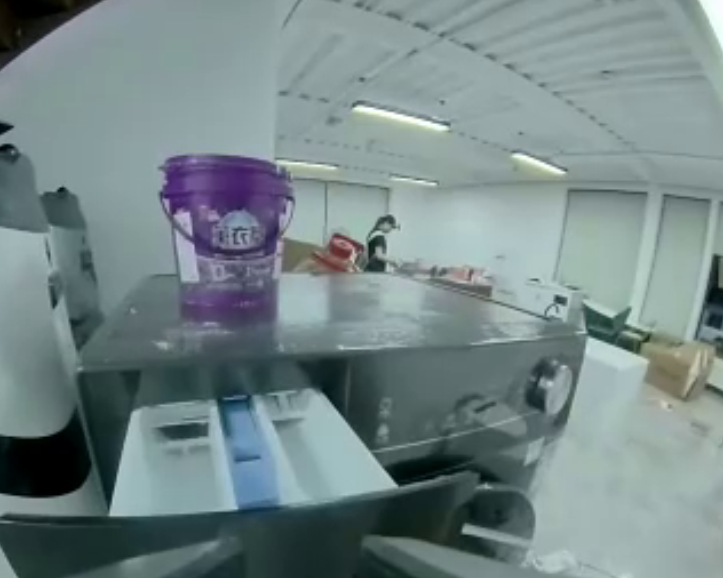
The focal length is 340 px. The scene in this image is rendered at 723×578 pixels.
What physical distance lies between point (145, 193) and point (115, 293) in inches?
19.26

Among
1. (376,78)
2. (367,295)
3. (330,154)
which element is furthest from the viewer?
(330,154)

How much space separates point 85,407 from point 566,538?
2116mm

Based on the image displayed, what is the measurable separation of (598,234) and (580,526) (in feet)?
16.658

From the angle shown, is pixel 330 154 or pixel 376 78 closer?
pixel 376 78

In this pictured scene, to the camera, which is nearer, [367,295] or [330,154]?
[367,295]

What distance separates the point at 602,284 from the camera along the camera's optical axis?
5146 millimetres

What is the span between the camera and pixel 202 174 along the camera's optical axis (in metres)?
0.373

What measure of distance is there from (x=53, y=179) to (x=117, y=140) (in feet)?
1.092

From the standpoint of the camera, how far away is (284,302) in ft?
1.491

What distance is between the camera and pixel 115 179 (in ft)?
4.322

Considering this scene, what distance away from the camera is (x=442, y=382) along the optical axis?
0.322 meters

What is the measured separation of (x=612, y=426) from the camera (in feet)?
7.715

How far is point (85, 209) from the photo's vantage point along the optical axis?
1.259m

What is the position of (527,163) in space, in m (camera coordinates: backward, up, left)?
(-5.414, 2.052, -2.639)

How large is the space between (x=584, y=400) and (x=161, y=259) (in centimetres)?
312.8

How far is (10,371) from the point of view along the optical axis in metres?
0.289

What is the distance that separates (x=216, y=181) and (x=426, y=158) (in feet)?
20.915

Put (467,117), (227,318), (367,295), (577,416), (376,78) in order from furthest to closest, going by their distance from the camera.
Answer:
1. (467,117)
2. (376,78)
3. (577,416)
4. (367,295)
5. (227,318)

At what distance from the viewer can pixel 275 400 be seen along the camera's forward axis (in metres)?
0.254

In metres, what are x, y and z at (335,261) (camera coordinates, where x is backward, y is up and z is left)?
(-0.964, 0.077, 0.072)

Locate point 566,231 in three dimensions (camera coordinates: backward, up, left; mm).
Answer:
(-5677, 1058, -3455)

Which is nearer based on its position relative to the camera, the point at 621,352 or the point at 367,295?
the point at 367,295
